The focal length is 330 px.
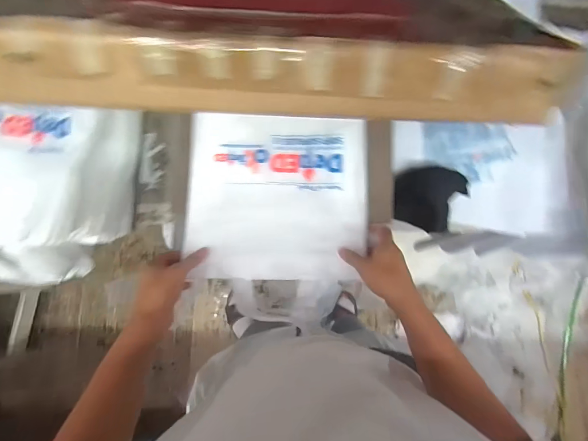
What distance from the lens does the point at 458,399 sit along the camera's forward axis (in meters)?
0.362

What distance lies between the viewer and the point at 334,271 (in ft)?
1.765

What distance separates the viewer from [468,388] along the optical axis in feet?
1.192

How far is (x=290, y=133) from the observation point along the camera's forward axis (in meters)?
0.567

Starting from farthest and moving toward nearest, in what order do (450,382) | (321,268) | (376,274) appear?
(321,268), (376,274), (450,382)

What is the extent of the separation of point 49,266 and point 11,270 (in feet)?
0.234

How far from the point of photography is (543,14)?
0.703 metres

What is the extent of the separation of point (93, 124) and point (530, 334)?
1.633 meters

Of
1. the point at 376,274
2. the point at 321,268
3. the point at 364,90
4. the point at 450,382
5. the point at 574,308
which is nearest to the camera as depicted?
the point at 364,90

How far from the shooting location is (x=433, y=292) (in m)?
1.355

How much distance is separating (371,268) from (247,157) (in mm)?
281

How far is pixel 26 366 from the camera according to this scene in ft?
4.367

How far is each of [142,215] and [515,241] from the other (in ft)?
2.642

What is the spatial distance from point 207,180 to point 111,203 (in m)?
0.202

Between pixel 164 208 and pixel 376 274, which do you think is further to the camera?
pixel 164 208

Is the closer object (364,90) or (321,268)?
(364,90)

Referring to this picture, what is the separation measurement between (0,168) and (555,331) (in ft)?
5.936

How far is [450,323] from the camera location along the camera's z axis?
129.7cm

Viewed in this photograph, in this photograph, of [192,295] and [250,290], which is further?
[192,295]

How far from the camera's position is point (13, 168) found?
0.577 meters

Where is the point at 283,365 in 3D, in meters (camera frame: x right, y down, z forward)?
(-0.010, 0.153, 0.351)

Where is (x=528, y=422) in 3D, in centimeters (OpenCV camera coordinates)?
(91.8, 79.0, 122.5)

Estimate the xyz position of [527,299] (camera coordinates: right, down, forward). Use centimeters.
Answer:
(98.7, 33.5, 132.5)
